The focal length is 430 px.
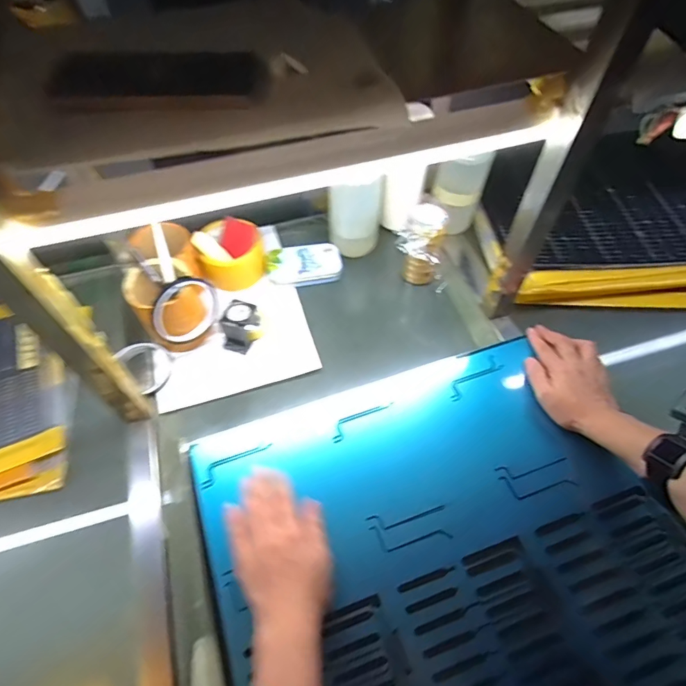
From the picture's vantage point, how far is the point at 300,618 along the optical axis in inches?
14.46

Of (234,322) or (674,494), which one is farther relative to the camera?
(234,322)

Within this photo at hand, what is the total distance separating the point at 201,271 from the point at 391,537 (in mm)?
443

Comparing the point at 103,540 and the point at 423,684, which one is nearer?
the point at 423,684

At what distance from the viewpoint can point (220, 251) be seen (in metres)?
0.62

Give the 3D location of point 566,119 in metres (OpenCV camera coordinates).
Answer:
(0.206, -0.206, 0.407)

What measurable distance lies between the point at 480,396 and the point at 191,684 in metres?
0.44

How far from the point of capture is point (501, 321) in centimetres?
62.7

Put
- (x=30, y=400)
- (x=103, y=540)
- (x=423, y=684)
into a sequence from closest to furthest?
(x=423, y=684) < (x=30, y=400) < (x=103, y=540)

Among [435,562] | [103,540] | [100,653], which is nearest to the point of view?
[435,562]

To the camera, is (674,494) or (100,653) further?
(100,653)

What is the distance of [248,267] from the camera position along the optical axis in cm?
63.8

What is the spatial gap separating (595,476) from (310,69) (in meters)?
0.52

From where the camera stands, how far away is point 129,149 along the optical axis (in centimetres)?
35.3

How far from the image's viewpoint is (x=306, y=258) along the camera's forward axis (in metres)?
0.66

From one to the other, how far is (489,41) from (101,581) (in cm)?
99.5

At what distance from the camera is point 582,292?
25.02 inches

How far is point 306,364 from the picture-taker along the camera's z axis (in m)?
0.58

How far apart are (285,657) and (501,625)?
0.701 feet

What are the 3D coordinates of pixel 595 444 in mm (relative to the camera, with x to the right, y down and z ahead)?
(292, 119, 503)

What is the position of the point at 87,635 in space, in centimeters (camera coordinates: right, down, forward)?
(-38.9, 44.6, 62.9)

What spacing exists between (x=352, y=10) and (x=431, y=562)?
1.70 meters

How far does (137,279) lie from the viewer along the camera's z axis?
1.766 ft
